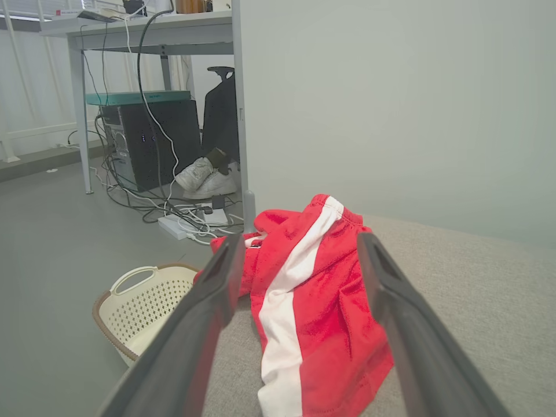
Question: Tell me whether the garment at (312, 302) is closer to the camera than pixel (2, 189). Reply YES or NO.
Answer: YES.

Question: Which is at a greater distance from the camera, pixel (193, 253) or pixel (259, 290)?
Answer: Pixel (193, 253).

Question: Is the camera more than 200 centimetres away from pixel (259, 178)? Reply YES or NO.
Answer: NO.

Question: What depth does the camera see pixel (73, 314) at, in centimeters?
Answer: About 84.6 centimetres.

